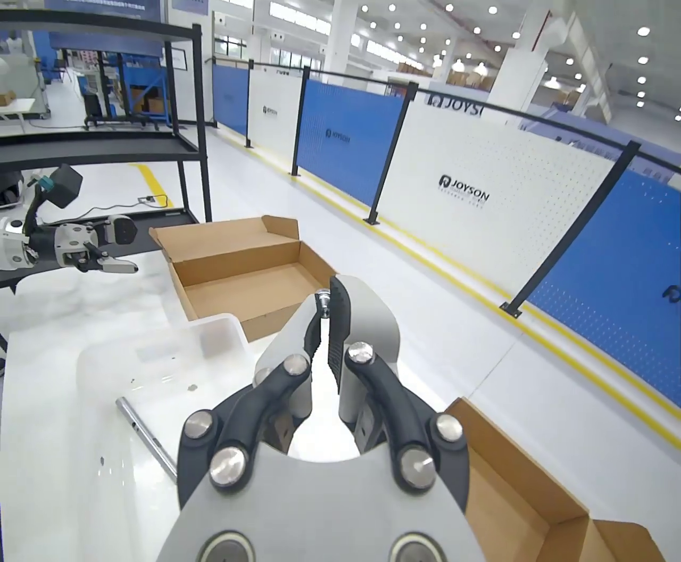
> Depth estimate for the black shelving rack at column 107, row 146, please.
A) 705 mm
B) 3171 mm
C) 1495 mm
A)
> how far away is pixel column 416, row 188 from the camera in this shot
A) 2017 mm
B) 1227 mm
A)
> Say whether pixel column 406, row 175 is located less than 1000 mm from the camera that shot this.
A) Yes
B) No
B)
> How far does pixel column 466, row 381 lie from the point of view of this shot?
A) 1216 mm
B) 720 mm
A)
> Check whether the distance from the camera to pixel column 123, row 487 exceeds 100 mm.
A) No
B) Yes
B)
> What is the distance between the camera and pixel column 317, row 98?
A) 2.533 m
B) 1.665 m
A)
